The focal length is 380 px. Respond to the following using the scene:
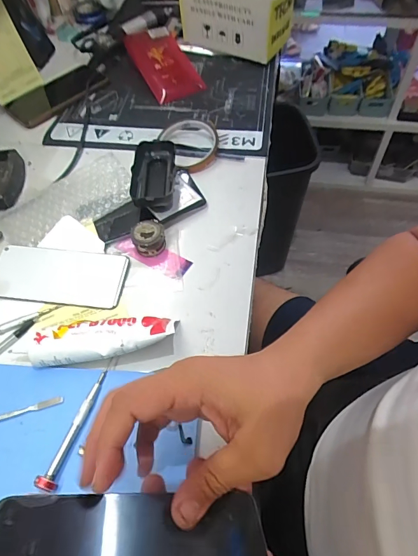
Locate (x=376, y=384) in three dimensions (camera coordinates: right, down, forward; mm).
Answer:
(199, 126, 453)

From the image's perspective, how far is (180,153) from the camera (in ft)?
1.824

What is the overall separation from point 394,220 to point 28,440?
1420 millimetres

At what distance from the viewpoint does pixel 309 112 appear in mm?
1303

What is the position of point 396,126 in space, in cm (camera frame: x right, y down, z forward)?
(64.5, -52.3, 131.8)

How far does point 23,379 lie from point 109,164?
0.954ft

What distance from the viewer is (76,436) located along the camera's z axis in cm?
33.8

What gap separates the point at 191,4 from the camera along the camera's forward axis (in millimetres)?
660

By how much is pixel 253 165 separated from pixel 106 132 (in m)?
0.234

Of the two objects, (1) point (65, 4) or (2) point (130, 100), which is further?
(1) point (65, 4)

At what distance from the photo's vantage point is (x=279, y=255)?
124.1cm

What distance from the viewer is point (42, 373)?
0.375 metres

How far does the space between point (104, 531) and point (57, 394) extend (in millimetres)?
178

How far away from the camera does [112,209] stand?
1.587 feet

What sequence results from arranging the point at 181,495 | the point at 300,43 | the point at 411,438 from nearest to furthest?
the point at 181,495 < the point at 411,438 < the point at 300,43

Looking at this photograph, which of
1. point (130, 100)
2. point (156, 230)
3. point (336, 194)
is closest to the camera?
point (156, 230)

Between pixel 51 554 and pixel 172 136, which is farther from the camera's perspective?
pixel 172 136

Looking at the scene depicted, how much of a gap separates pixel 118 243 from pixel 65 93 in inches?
16.93

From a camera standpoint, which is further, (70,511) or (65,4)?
(65,4)

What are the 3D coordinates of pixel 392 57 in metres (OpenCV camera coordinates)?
(0.681, -0.821, 1.427)

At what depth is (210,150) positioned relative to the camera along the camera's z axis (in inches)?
21.34

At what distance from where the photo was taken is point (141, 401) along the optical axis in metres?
0.225

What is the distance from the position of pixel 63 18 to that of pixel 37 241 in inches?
24.29
